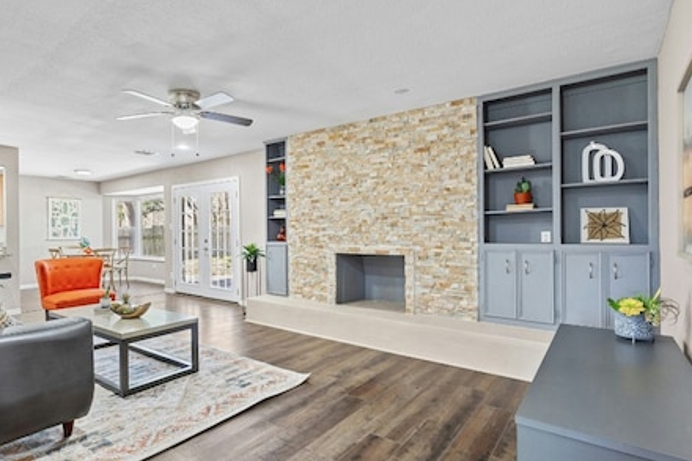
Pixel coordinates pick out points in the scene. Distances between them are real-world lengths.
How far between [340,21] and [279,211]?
12.0 ft

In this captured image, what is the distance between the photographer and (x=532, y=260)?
4.05m

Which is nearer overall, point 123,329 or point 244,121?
point 123,329

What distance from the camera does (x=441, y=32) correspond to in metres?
2.81

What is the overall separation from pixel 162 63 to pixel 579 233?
12.4ft

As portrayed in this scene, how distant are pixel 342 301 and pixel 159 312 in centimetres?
236

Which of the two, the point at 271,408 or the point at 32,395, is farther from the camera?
the point at 271,408

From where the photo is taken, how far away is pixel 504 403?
305 centimetres

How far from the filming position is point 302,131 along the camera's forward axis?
538 centimetres

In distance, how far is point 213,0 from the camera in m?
2.22

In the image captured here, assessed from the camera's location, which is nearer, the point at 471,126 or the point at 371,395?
the point at 371,395

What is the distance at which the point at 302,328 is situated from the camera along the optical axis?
4.87 m

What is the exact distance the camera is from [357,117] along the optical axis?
480 centimetres

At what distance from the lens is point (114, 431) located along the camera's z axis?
7.42ft

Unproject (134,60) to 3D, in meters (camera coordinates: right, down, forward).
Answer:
(-1.57, -1.25, 2.87)

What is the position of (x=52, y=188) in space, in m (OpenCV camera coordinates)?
(-6.56, -0.95, 8.41)

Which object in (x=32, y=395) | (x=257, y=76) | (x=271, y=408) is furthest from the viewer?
(x=257, y=76)

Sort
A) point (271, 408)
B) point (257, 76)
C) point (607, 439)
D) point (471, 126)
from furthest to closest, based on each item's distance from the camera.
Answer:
point (471, 126) > point (257, 76) > point (271, 408) > point (607, 439)

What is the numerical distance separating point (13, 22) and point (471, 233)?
13.2 ft

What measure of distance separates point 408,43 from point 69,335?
9.15ft

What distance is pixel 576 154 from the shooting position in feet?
13.2

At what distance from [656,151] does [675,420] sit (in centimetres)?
278

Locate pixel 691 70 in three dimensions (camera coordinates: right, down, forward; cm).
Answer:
(142, -67, 197)
